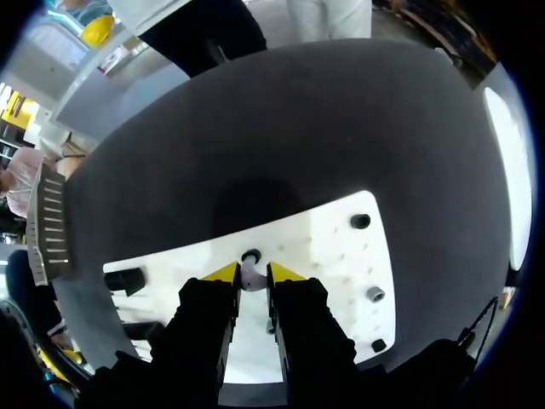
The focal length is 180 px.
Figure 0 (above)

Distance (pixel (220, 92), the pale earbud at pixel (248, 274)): 16 centimetres
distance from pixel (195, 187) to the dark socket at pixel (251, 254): 7 centimetres
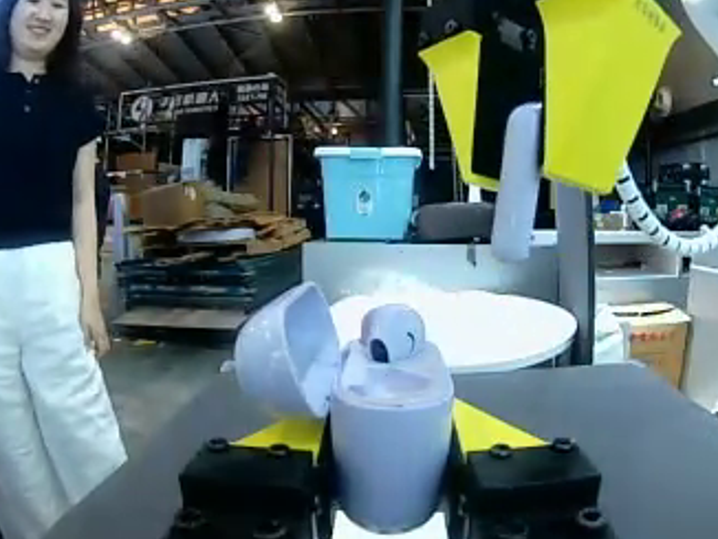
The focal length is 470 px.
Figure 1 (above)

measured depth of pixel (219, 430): 50 centimetres
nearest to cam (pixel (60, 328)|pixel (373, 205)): pixel (60, 328)
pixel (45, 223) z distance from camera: 70 centimetres
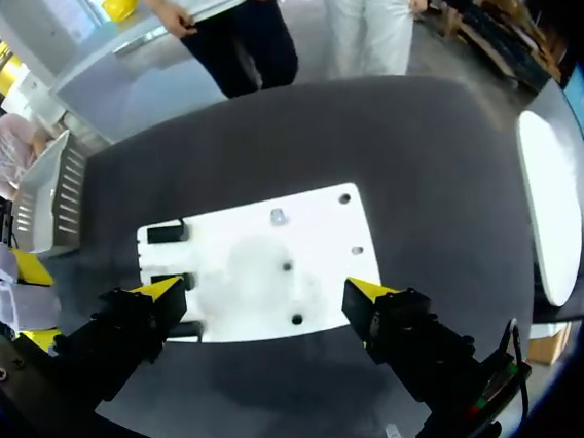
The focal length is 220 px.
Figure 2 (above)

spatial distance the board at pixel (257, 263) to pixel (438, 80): 47 centimetres
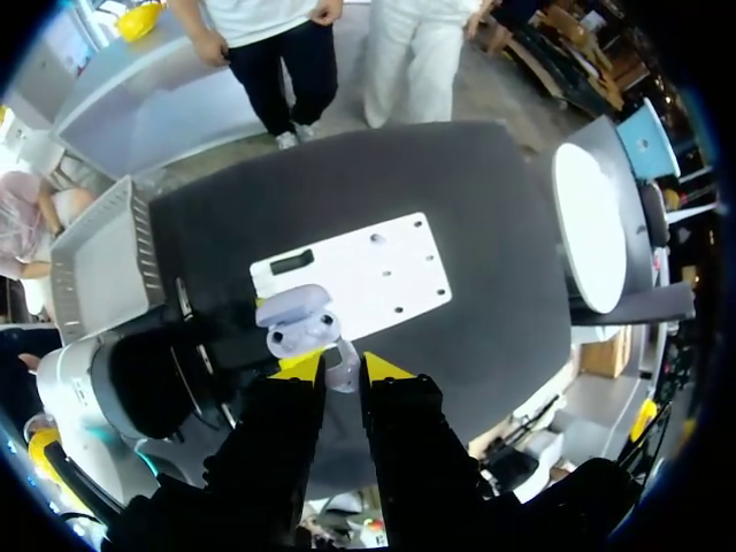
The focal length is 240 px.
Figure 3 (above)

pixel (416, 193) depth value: 40 centimetres
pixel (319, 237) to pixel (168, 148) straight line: 136 centimetres
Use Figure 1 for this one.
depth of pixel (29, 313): 68 centimetres
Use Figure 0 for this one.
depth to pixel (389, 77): 13 centimetres
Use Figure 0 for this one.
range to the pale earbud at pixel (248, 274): 10 centimetres
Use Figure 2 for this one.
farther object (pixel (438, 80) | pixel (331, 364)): pixel (438, 80)
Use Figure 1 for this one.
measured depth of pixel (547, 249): 141 centimetres
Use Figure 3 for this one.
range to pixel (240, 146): 111 centimetres
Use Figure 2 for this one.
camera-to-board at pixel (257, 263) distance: 24 centimetres
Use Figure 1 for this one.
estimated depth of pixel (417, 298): 138 centimetres
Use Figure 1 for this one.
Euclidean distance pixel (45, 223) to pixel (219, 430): 52 centimetres
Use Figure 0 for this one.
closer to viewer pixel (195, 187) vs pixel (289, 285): pixel (289, 285)
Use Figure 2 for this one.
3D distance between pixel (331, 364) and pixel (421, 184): 25 centimetres
